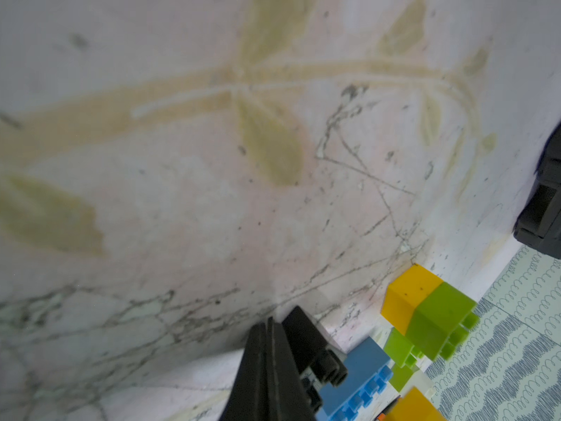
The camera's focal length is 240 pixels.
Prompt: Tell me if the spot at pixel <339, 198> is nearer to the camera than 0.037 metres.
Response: nope

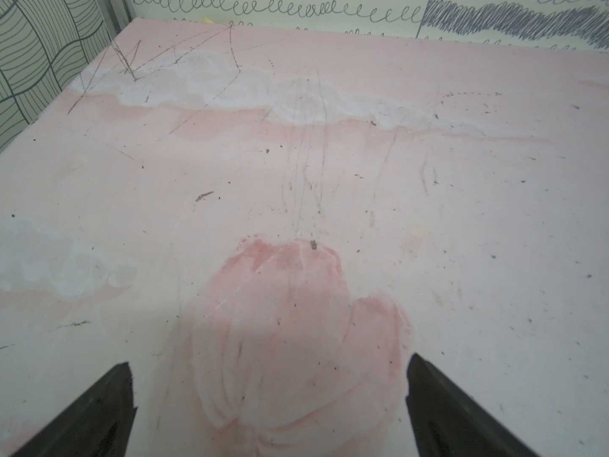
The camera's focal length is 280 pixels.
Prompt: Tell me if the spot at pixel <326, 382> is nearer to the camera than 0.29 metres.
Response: yep

